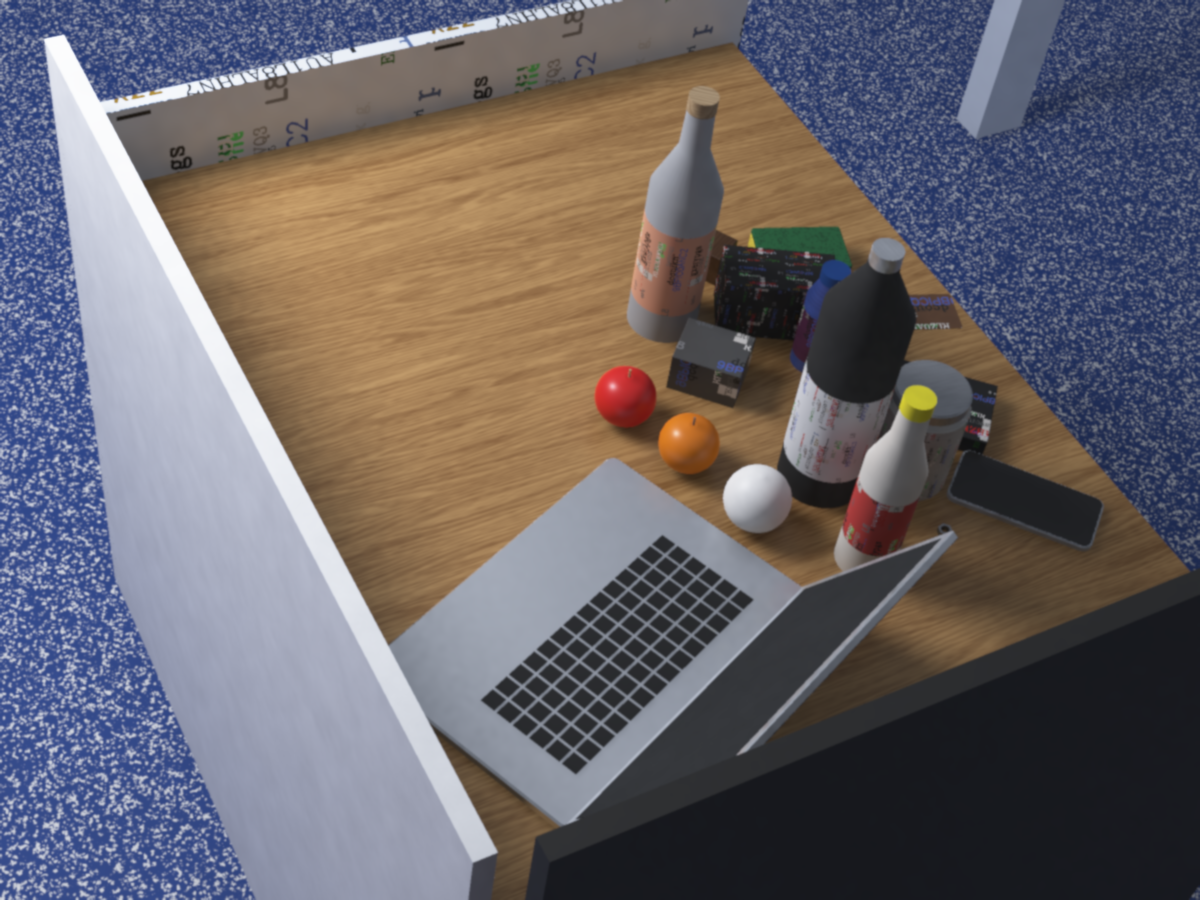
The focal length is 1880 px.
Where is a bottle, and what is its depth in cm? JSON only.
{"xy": [848, 379], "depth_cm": 174.7}
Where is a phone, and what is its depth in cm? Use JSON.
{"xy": [1025, 500], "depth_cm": 191.0}
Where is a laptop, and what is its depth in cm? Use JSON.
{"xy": [631, 646], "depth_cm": 172.9}
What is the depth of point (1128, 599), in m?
1.393
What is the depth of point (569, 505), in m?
1.833
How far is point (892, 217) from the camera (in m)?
3.286
